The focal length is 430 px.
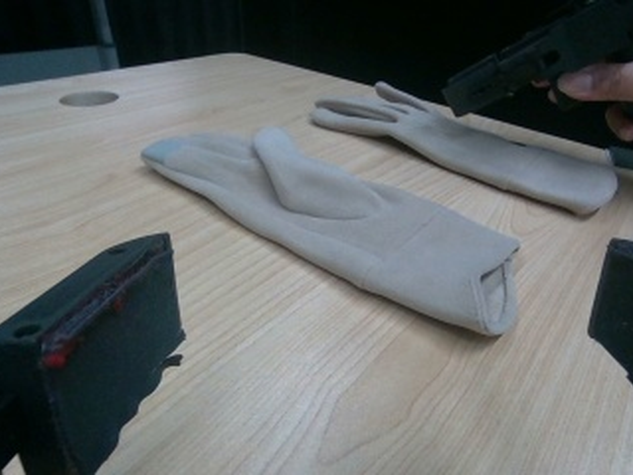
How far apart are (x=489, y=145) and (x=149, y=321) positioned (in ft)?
1.031

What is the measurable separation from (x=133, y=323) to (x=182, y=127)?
1.040ft

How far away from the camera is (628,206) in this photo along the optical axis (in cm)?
27.6

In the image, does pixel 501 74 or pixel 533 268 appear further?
pixel 501 74

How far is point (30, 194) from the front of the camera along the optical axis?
0.262m

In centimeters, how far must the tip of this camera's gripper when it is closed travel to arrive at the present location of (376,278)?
9.2

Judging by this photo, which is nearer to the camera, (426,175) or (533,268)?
(533,268)

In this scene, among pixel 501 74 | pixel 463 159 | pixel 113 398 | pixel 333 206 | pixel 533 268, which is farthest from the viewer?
pixel 463 159

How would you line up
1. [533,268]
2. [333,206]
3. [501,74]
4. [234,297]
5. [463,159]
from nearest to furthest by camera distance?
1. [234,297]
2. [533,268]
3. [333,206]
4. [501,74]
5. [463,159]

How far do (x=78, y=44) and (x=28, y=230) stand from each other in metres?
0.936

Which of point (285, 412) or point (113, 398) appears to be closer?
point (113, 398)

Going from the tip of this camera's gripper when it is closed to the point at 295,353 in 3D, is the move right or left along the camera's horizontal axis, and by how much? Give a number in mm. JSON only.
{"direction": "left", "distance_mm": 25}

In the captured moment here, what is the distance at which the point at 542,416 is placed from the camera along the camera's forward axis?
14.7cm

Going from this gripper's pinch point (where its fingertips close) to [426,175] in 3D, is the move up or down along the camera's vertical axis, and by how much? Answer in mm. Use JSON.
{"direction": "up", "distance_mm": 53}

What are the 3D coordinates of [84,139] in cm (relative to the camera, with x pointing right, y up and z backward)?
(-17.5, 7.4, -33.5)

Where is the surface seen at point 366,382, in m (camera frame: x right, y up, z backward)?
(0.019, -0.054, -0.158)

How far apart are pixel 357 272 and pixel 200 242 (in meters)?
0.084

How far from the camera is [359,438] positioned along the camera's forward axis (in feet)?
0.457

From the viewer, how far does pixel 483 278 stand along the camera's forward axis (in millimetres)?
203

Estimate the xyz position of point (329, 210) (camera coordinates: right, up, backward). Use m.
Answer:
(0.008, 0.016, -0.252)

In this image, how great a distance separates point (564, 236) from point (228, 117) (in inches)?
11.26

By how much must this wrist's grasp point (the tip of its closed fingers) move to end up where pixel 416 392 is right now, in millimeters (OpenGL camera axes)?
(19, -49, -42)

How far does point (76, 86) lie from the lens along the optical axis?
0.448 m

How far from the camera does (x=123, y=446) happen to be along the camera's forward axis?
5.35 inches

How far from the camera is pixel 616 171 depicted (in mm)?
318

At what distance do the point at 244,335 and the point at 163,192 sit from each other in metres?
0.133

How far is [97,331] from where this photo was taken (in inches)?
2.62
